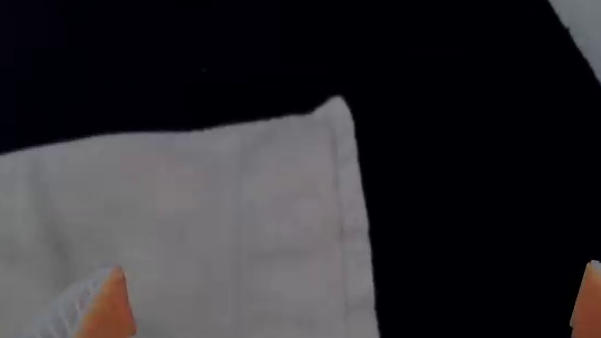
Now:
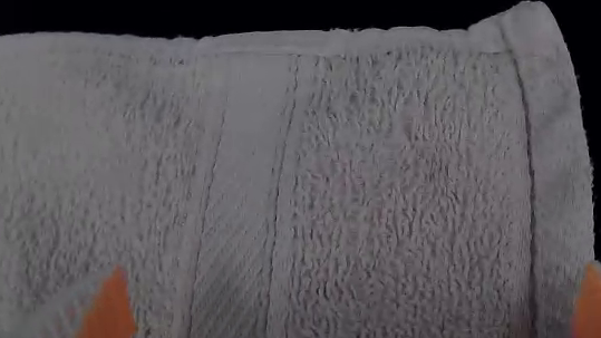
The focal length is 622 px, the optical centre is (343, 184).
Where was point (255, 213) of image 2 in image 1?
[233, 197]
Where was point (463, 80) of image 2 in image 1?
[309, 140]
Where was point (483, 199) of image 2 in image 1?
[318, 179]
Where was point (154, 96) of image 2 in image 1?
[185, 161]
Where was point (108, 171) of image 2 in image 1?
[168, 192]
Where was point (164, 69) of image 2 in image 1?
[188, 151]
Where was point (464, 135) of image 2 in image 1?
[310, 159]
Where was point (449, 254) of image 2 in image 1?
[306, 200]
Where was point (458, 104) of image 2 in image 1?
[308, 148]
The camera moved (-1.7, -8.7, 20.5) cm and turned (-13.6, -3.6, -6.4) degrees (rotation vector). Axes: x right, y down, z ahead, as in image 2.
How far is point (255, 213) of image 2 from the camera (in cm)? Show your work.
In image 1: (233, 197)
Lens distortion: small
Without the rotation = (233, 197) rotated by (13.6, 3.6, 6.4) degrees = (278, 38)
Disparity in y = 38 − 213 = -175 px
Pixels from centre = 38 − 184 = -146 px
Depth = (focal length × move down − pixels from centre × move ahead) ÷ disparity = (622 × (-8.7) − (-146) × 20.5) ÷ (-175) = (-5411.4 − (-2993)) ÷ (-175) = -2418.4 ÷ (-175) = 13.8 cm
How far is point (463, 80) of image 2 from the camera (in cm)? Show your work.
In image 1: (309, 140)
Lens distortion: small
Without the rotation = (309, 140) rotated by (13.6, 3.6, 6.4) degrees = (361, -15)
Disparity in x = 361 − 463 = -102 px
Pixels from centre = 361 − 343 = 18 px
Depth = (focal length × move right − pixels from centre × move ahead) ÷ disparity = (622 × (-1.7) − 18 × 20.5) ÷ (-102) = (-1057.4 − 369) ÷ (-102) = -1426.4 ÷ (-102) = 14.0 cm
